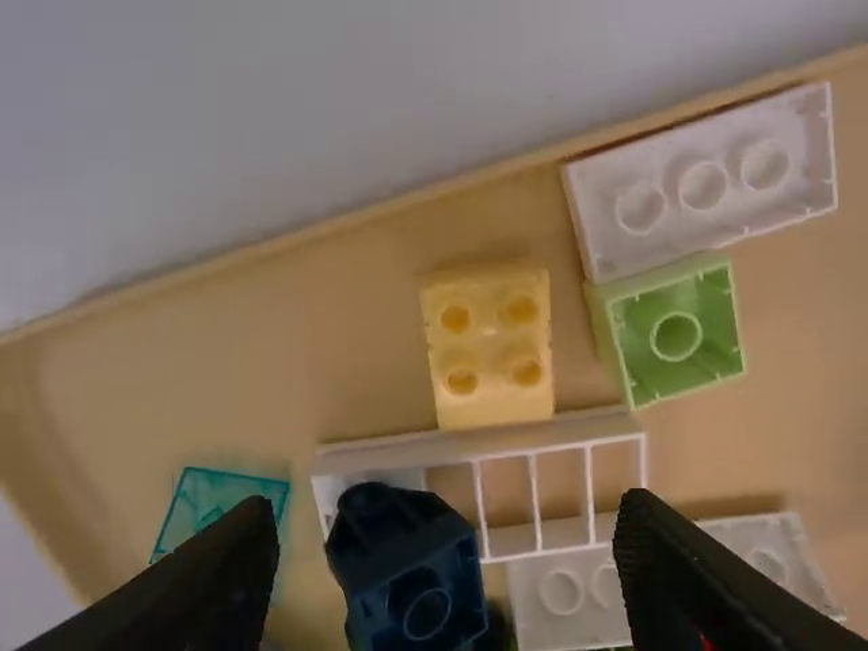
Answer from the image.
As shown by the wrist cam, the gripper reaches the dark blue block located at <414, 570> in aim by moving down.
From the hand's current position, the pale yellow block located at <491, 346> is to the right.
In camera coordinates, the dark blue block located at <414, 570> has a depth of 128 millimeters.
The left/right displacement of the dark blue block located at <414, 570> relative to the tool tip is 8 millimeters to the left.
